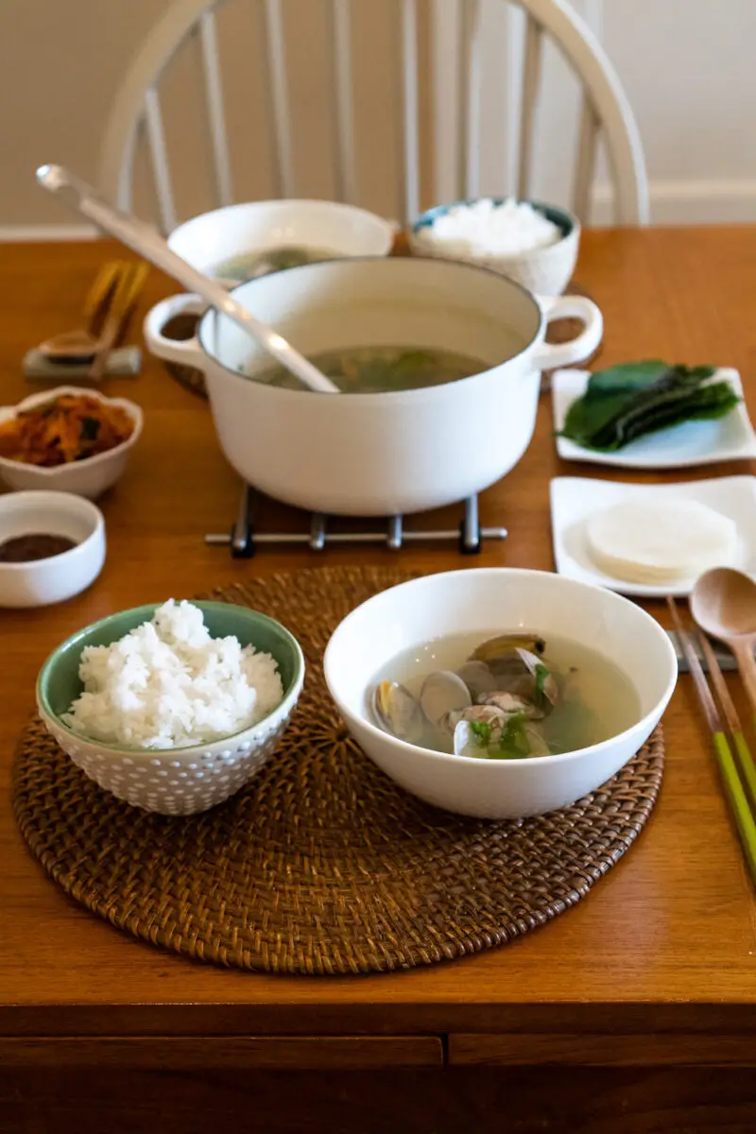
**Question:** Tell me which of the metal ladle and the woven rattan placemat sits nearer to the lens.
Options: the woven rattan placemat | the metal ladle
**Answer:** the woven rattan placemat

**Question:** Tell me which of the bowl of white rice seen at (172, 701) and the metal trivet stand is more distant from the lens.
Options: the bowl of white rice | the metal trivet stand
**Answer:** the metal trivet stand

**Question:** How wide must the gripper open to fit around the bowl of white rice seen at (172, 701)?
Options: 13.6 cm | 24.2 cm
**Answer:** 13.6 cm

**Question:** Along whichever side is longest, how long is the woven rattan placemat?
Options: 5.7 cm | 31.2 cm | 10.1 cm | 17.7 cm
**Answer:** 31.2 cm

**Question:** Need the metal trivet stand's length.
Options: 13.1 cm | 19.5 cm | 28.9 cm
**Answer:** 19.5 cm

